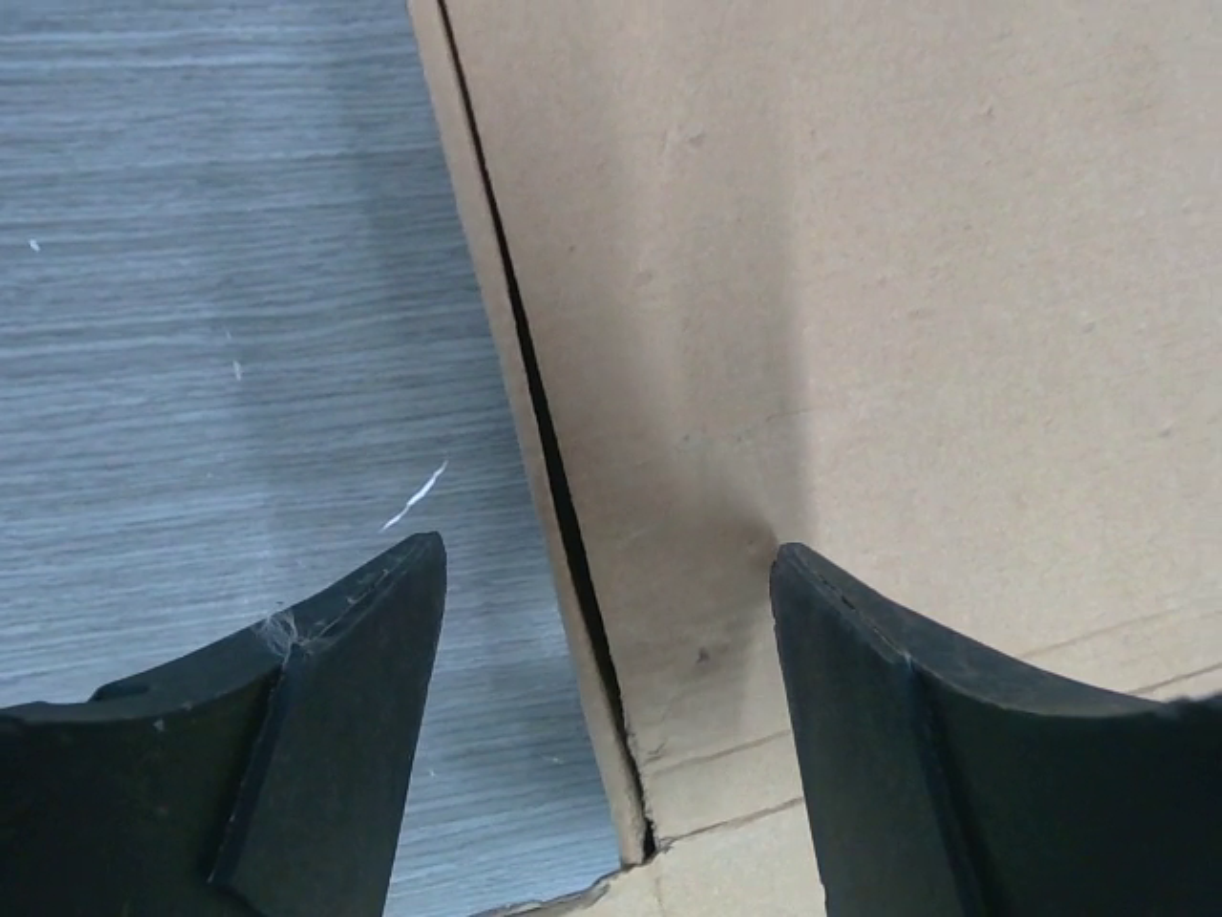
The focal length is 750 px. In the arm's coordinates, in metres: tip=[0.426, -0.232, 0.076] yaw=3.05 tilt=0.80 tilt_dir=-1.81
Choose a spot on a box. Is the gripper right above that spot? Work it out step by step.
Box: pixel (850, 277)
Going straight down, the gripper lands at: (600, 546)
Offset right in the image ~ 0.050 m
Offset up in the image ~ 0.055 m
Image right, in the arm's axes = (cos(yaw), sin(yaw)) = (cos(3.05), sin(3.05)) = (-0.996, 0.091)
Image up, in the arm's axes = (-sin(yaw), cos(yaw)) = (-0.091, -0.996)
Move = offset right * image right + offset up * image up = 0.050 * (-0.996, 0.091) + 0.055 * (-0.091, -0.996) = (-0.055, -0.050) m
New position = tip + move = (0.426, -0.232) + (-0.055, -0.050) = (0.371, -0.282) m
Distance to move = sqrt((-0.055)**2 + (-0.050)**2) = 0.074 m
Lined up (within 0.02 m)? 0.074 >= 0.02, so no
